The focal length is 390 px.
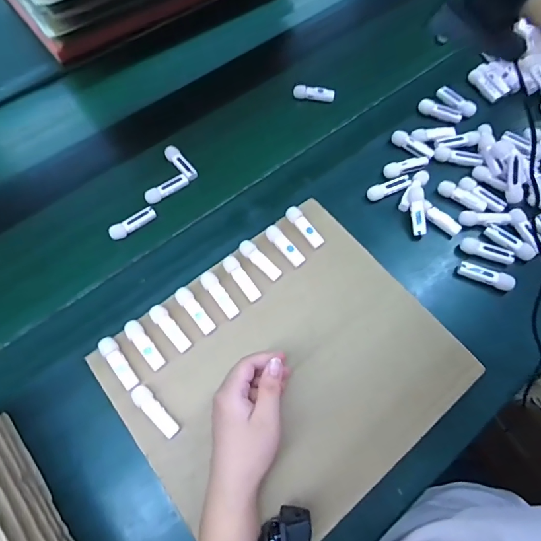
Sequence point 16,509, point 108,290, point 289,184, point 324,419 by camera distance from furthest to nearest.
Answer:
1. point 289,184
2. point 108,290
3. point 324,419
4. point 16,509

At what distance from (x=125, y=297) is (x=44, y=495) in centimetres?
21.6

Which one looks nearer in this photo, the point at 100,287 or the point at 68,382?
the point at 68,382

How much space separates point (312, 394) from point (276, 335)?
0.077m

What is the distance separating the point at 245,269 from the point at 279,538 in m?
0.277

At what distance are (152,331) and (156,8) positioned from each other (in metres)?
0.645

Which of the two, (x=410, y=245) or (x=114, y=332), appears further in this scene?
(x=410, y=245)

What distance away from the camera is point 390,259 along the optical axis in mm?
518

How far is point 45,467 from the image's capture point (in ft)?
1.346

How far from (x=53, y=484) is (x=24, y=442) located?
0.183 ft

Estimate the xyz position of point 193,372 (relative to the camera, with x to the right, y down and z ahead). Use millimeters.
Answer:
(-88, 116, 446)

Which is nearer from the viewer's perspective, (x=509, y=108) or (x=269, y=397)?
(x=269, y=397)

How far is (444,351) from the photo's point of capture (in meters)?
0.462

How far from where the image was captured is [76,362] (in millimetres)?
448

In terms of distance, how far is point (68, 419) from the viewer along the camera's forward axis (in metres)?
0.430

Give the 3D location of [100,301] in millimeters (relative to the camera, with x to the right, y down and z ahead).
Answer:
(-212, 38, 483)

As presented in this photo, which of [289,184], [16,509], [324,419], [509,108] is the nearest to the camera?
[16,509]

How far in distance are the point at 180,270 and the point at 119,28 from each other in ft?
1.685

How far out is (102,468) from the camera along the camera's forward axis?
42.0 cm

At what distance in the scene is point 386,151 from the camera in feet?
1.911

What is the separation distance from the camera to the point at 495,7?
256 millimetres

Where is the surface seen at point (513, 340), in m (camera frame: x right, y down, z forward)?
(0.295, 0.085, 0.487)

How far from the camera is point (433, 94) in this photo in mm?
620
